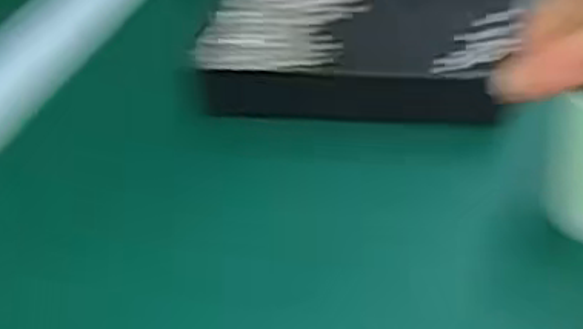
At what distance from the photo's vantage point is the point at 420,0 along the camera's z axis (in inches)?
16.81

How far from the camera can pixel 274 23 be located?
43.0cm

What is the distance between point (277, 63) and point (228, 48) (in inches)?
0.91

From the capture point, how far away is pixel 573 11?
292 millimetres

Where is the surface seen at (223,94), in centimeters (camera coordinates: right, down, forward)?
(-2.8, -2.9, 40.2)

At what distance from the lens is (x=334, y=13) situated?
1.424 ft

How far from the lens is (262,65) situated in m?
0.410

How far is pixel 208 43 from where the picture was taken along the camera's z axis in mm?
415

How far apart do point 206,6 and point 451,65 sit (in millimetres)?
120

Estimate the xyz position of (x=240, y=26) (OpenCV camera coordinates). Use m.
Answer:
(-0.022, -0.061, 0.427)

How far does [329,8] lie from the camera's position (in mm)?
437

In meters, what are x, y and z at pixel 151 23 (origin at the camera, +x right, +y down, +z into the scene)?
(-0.065, -0.066, 0.463)

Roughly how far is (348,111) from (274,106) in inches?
1.25

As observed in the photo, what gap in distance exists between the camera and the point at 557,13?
298mm

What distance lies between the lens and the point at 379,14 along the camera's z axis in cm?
43.0
